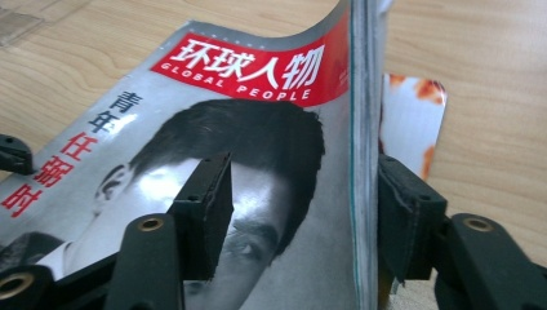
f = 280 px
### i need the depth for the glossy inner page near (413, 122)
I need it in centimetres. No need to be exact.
16 cm.

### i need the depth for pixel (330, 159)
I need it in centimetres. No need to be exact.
14 cm.

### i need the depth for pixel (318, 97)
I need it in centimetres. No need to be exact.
17 cm.

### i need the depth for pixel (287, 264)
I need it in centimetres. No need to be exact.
12 cm.

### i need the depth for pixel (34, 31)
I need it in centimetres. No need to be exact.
27 cm.

